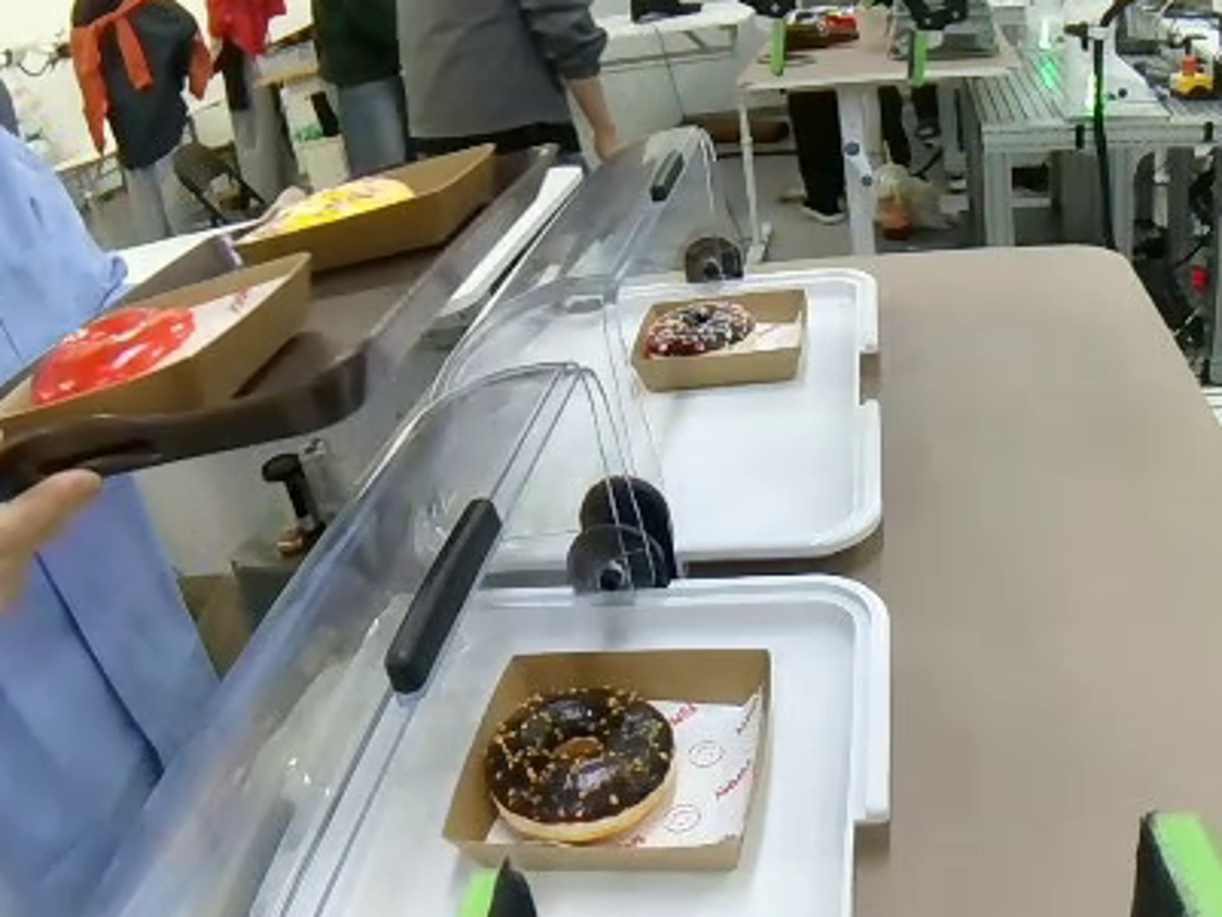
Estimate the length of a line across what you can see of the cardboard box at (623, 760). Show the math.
Real size ≈ 14.6 cm
Opposite edges: (467, 760), (766, 760)
Size in the image = 766 - 467 = 299 px
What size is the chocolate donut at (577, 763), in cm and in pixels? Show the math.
Real size ≈ 9.0 cm
Opposite edges: (486, 766), (671, 766)
Size in the image = 671 - 486 = 185 px
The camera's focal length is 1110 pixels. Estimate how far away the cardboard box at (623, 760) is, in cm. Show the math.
Distance from the camera = focal length * real size / size in the image = 1110 * 14.6 / 299 = 54.2 cm
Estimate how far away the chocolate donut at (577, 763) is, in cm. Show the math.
Distance from the camera = focal length * real size / size in the image = 1110 * 9.0 / 185 = 54.0 cm
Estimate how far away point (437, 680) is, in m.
0.609
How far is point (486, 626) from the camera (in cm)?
63.4
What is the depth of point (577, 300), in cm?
61.4
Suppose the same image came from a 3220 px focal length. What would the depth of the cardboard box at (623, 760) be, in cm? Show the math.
Distance from the camera = focal length * real size / size in the image = 3220 * 14.6 / 299 = 157.2 cm
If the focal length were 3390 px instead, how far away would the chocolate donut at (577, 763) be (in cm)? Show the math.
Distance from the camera = focal length * real size / size in the image = 3390 * 9.0 / 185 = 164.9 cm
